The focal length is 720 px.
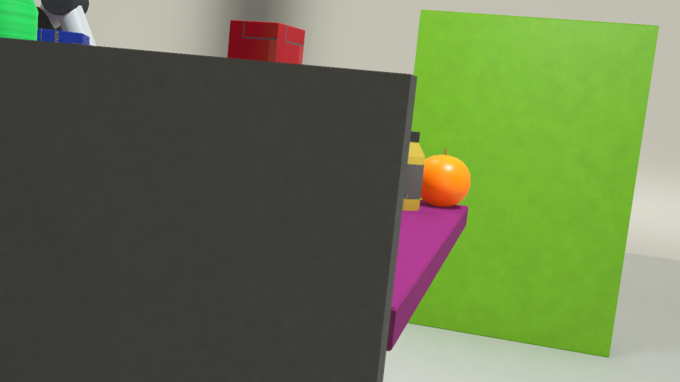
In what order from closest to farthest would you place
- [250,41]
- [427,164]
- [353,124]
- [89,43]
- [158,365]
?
[353,124] → [158,365] → [250,41] → [427,164] → [89,43]

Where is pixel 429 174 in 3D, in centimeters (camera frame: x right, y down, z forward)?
(12.1, -2.2, 97.1)

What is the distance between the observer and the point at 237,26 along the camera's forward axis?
0.925 meters

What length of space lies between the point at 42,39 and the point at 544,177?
2062 millimetres

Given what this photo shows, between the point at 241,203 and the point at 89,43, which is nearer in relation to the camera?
the point at 241,203

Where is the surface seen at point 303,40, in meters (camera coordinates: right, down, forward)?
(-0.049, -0.201, 0.964)

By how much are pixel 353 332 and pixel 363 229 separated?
53 mm

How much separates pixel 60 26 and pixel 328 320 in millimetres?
962

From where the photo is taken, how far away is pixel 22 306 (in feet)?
1.348

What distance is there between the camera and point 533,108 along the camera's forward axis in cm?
267.9

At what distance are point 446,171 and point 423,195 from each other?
1.87 inches

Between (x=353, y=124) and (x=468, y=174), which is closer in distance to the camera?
(x=353, y=124)

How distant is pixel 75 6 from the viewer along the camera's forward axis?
43.52 inches

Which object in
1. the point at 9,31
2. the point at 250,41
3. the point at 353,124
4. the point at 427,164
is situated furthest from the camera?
the point at 427,164

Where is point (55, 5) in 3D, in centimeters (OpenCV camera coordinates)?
(-43.0, -28.1, 109.5)

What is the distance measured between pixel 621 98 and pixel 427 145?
2.350ft

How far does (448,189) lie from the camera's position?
3.169 feet

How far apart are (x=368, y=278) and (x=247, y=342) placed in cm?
7.4

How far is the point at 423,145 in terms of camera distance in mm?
2793

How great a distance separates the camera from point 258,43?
3.000 feet

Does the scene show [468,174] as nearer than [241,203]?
No

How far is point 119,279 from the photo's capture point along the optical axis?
0.394m

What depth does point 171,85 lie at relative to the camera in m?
0.376
